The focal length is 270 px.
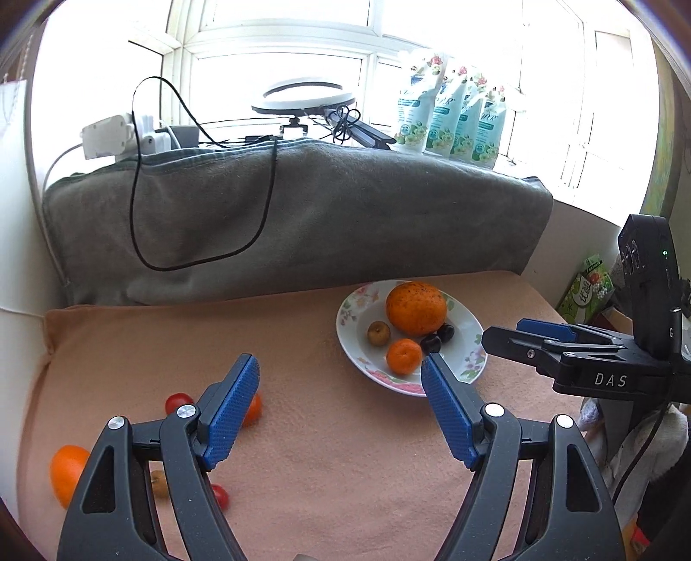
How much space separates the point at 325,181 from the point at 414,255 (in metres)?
0.166

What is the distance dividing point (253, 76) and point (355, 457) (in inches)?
44.23

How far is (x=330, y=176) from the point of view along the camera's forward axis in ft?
0.857

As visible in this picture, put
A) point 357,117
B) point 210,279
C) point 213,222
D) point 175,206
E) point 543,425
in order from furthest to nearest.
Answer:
point 357,117 → point 210,279 → point 213,222 → point 175,206 → point 543,425

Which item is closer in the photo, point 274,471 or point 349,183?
point 274,471

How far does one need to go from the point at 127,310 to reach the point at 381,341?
34.0cm

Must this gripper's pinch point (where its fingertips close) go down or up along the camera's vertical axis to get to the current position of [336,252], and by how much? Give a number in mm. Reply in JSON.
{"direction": "up", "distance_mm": 75}

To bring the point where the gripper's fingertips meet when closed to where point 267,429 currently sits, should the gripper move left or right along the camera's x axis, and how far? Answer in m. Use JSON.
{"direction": "left", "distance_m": 0.065}

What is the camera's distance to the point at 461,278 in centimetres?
40.9

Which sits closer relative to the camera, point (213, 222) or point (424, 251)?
point (213, 222)

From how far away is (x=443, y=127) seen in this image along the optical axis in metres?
0.431

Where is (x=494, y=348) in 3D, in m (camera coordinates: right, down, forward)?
(0.099, 0.040, 0.147)

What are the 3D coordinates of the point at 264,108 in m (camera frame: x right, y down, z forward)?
(-0.154, -0.361, 0.434)

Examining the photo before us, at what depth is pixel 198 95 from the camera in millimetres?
701

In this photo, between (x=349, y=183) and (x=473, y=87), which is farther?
(x=473, y=87)

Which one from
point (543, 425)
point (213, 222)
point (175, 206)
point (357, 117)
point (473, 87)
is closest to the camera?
point (543, 425)

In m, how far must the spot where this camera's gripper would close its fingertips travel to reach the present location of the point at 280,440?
0.134

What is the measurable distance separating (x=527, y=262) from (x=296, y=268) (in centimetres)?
46.5

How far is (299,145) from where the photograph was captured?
255mm

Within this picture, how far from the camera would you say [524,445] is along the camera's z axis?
0.057m

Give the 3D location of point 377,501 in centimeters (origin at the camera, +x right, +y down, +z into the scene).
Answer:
(3.0, 17.2, 16.0)

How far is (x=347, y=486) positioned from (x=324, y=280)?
0.234 meters

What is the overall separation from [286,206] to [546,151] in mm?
1764

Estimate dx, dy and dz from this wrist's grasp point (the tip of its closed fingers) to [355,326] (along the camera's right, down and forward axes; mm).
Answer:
(17, 10, 168)

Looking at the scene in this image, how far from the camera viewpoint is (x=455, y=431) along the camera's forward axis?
0.239ft

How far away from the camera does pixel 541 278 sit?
1.721ft

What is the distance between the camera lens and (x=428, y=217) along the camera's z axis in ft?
1.060
